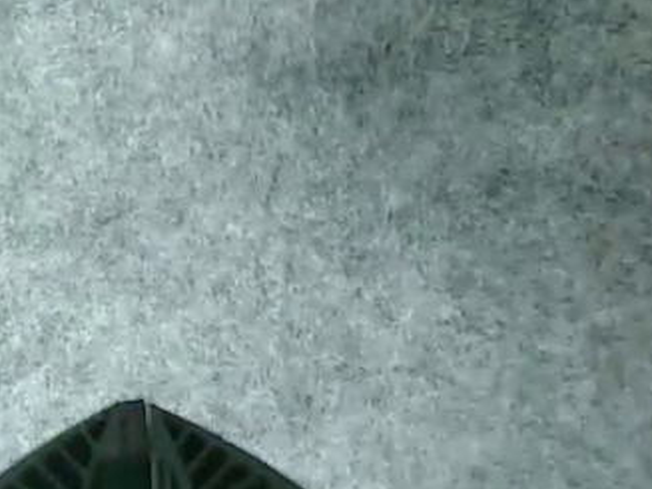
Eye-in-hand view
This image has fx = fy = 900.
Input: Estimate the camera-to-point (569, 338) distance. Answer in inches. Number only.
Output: 8.8
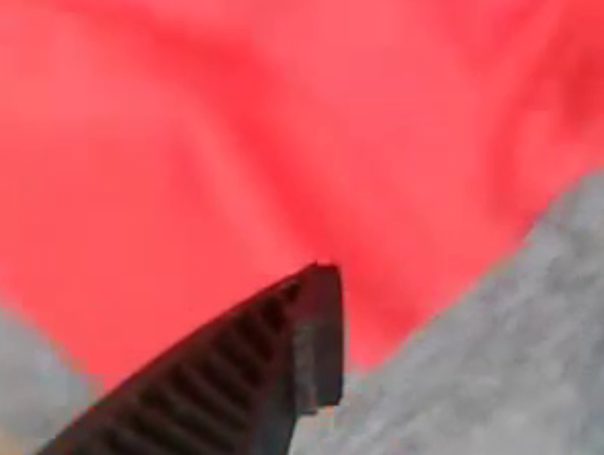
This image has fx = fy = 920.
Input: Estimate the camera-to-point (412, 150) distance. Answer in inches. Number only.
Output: 7.7
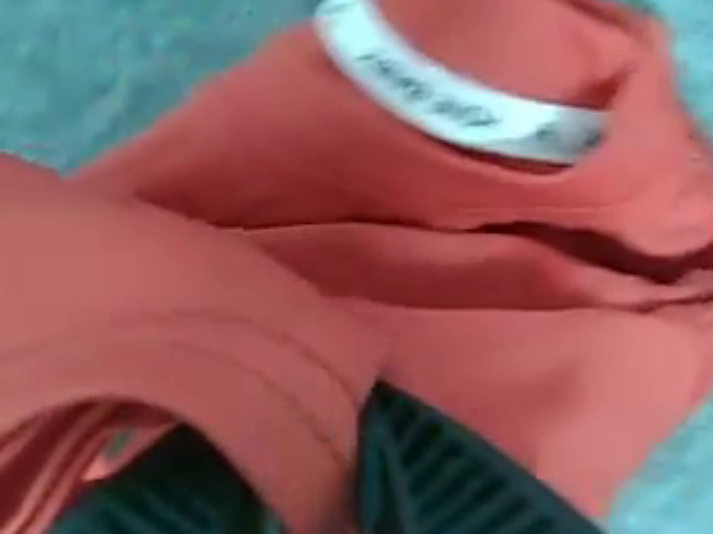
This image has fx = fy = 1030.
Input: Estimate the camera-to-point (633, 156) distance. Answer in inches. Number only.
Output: 6.5
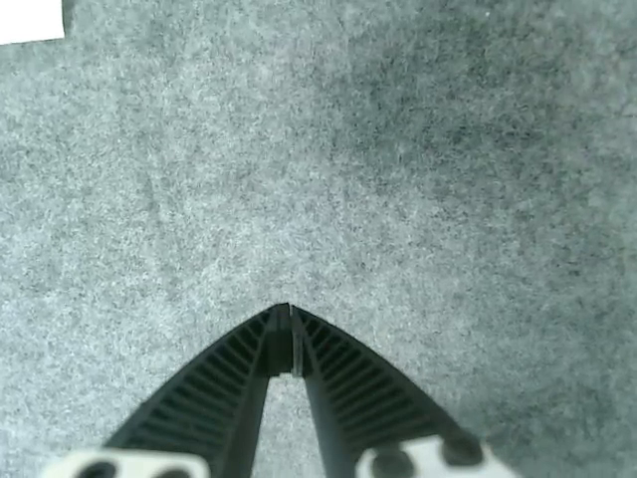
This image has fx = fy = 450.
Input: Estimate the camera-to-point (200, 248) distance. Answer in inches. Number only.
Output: 8.0
